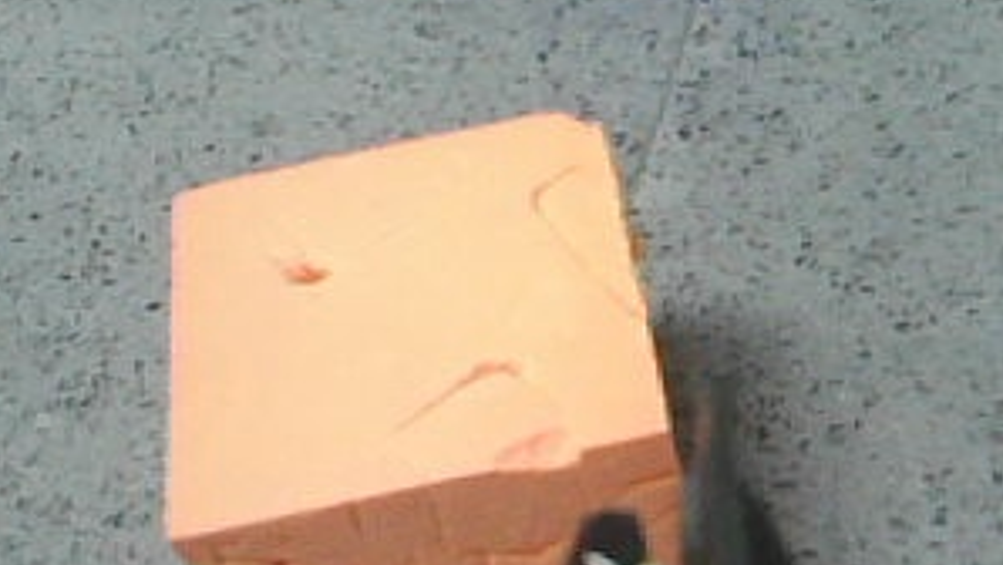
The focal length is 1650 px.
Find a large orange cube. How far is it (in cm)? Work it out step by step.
Pixel: (412, 354)
Edge pixels: (169, 480), (656, 377)
Size in the image = √((656 − 169)² + (480 − 377)²) = 498 px
Actual size ≈ 6.2 cm
Depth = focal length × actual size ÷ size in the image = 1650 × 6.2 ÷ 498 = 20.5 cm
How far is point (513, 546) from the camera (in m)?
0.217
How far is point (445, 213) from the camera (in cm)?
23.2
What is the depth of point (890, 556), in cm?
25.5
